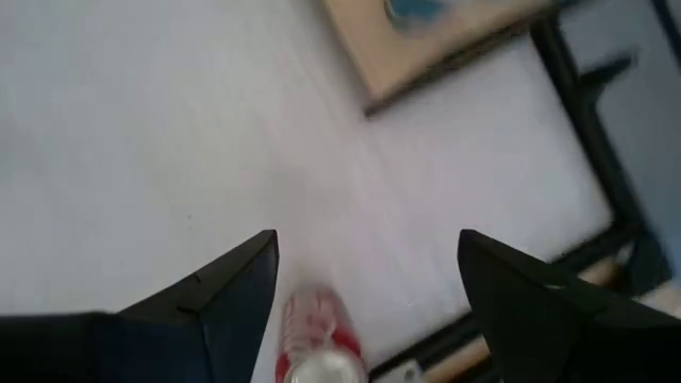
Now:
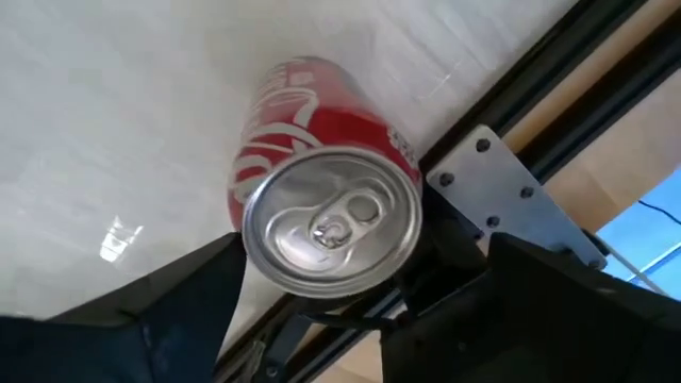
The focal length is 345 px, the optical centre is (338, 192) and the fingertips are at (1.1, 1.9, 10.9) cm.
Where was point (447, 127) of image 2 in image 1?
[390, 356]
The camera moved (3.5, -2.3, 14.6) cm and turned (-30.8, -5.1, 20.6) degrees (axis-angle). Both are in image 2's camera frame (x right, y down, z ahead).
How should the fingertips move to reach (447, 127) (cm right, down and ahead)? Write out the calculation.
In image 1: (390, 356)
Lens distortion: small, but the parallax is too slight for a reliable depth
Depth by eye ≈ 22.6 cm
Right of the camera = (x − centre x) × depth / focal length = (447 − 338) × 22.6 / 345 = 7.1 cm
Down from the camera = (y − centre y) × depth / focal length = (127 − 192) × 22.6 / 345 = -4.3 cm
Offset = (right, down, depth) − fingertips = (7.1, -4.3, 22.6) − (1.1, 1.9, 10.9) = (6.0, -6.2, 11.7) cm
Would closing now pinch that exact spot? no
